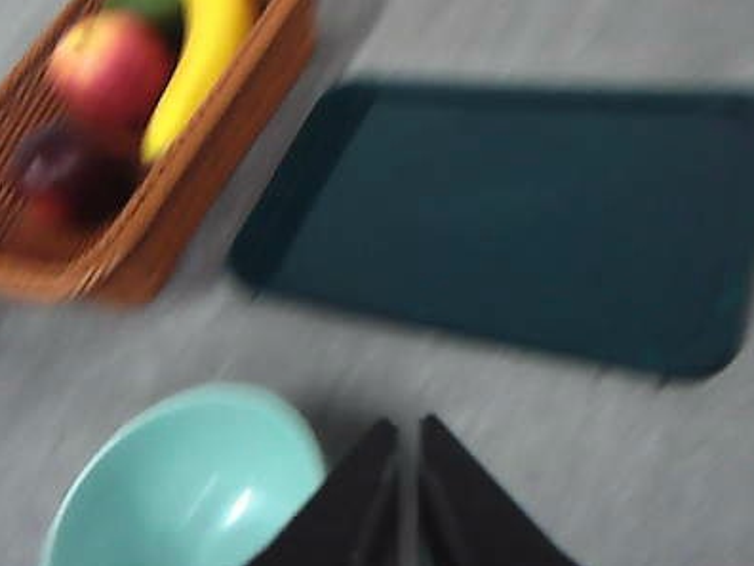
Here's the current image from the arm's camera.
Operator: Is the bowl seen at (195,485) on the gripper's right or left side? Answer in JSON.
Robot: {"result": "left"}
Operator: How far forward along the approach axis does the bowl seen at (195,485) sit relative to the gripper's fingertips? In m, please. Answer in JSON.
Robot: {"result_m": 0.201}
